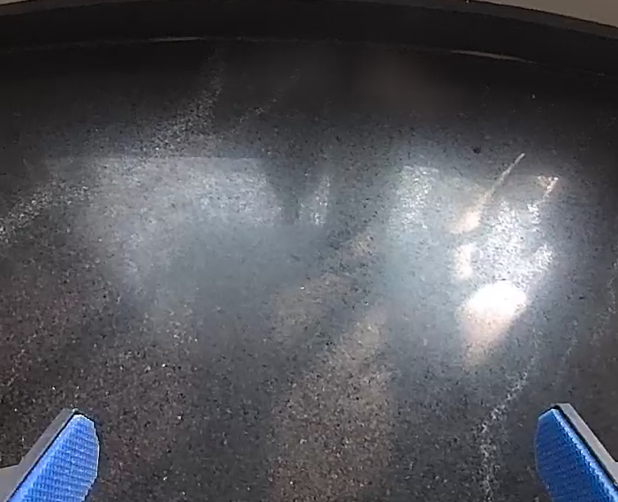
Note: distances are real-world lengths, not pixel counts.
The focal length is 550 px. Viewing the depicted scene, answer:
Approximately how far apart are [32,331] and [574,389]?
11.93 inches

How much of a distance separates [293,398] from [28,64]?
348 mm

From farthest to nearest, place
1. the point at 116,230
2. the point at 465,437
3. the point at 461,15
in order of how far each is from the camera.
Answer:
the point at 461,15, the point at 116,230, the point at 465,437

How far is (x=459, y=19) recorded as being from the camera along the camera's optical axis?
0.379 m

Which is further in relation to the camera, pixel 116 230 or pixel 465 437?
pixel 116 230

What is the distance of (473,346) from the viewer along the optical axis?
0.279 m

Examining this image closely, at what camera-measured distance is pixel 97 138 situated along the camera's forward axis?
348mm

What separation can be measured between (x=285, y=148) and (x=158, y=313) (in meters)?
0.135

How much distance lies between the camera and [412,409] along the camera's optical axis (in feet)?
0.858

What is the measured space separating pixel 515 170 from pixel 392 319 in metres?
0.143

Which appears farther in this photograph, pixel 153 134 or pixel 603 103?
pixel 603 103

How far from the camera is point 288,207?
322 millimetres

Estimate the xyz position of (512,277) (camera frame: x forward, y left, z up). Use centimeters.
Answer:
(30.2, -11.9, -1.5)

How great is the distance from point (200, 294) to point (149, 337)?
3.6 centimetres

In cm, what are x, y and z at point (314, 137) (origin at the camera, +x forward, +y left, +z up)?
(35.2, -0.3, 7.5)

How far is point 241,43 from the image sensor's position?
401mm

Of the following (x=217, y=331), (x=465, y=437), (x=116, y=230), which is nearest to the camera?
(x=465, y=437)

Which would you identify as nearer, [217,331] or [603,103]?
[217,331]

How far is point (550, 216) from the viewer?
325 millimetres

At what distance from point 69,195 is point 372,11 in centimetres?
25.4

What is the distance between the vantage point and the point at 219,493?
0.237m

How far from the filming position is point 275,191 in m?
0.328

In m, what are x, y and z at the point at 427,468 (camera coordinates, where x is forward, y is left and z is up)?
(0.246, -0.058, -0.106)
